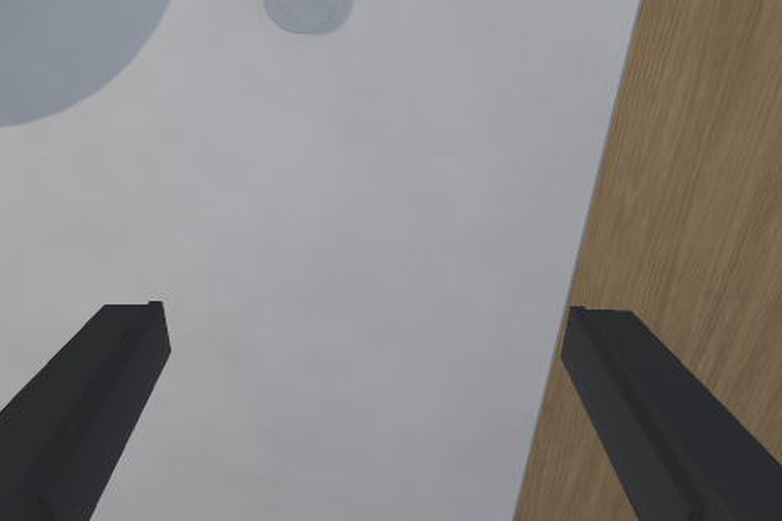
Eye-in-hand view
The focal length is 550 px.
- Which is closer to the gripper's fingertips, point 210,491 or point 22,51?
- Point 22,51 is nearer.
